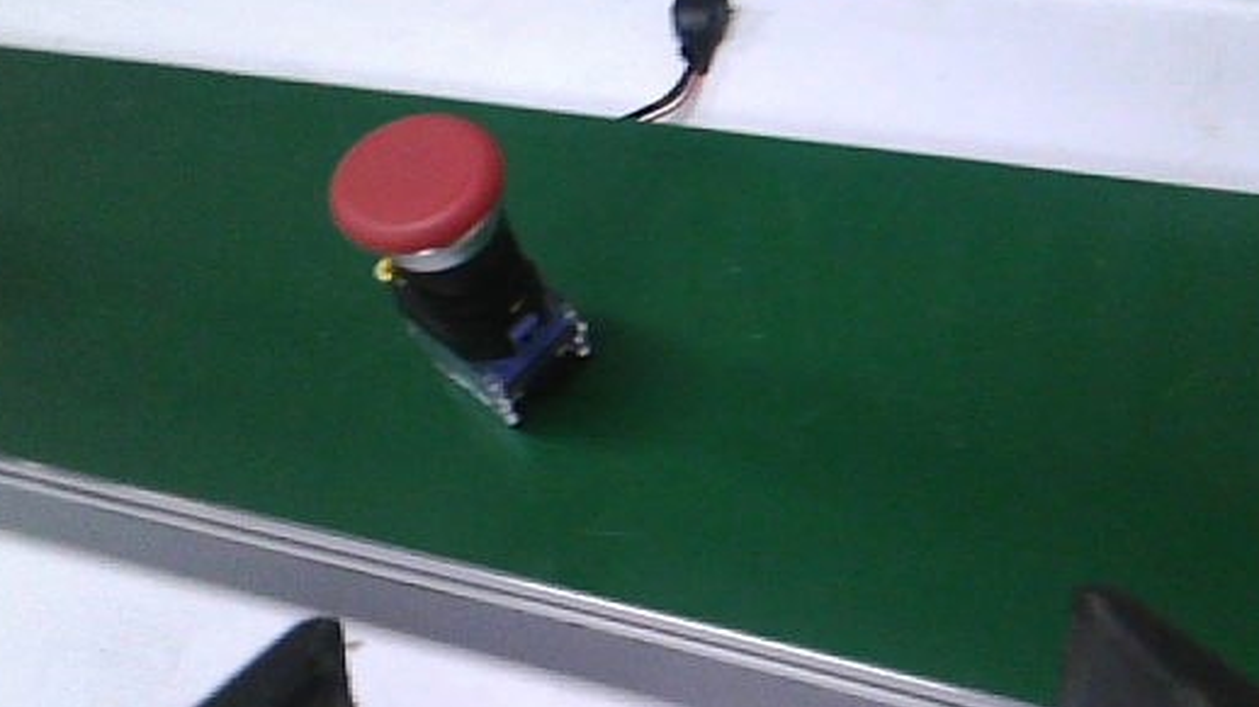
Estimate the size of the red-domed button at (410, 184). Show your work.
Real size ≈ 3.4 cm
Edge pixels: (331, 184), (501, 184)
Apparent size = 501 − 331 = 170 px
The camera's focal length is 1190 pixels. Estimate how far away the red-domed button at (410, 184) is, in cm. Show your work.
Depth = focal length × real size ÷ apparent size = 1190 × 3.4 ÷ 170 = 23.8 cm
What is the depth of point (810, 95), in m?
0.448
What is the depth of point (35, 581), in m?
0.378
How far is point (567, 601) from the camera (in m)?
0.280
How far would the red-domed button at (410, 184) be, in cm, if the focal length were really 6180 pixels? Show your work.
Depth = focal length × real size ÷ apparent size = 6180 × 3.4 ÷ 170 = 123.6 cm
